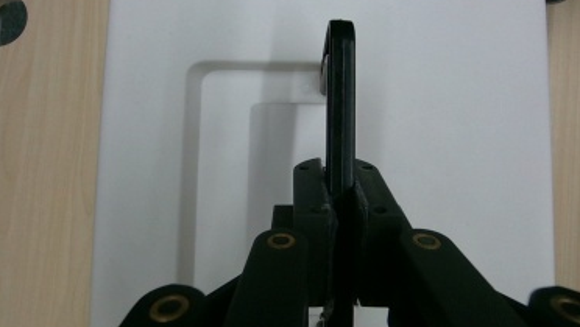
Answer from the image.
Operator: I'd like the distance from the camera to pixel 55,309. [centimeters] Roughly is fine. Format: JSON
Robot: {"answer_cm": 28}
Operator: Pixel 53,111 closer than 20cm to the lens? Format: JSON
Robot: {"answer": false}
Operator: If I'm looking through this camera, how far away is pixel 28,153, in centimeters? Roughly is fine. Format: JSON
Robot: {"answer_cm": 29}
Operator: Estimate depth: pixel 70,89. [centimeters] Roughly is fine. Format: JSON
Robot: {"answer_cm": 29}
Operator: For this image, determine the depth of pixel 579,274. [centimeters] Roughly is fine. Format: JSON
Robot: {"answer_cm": 26}
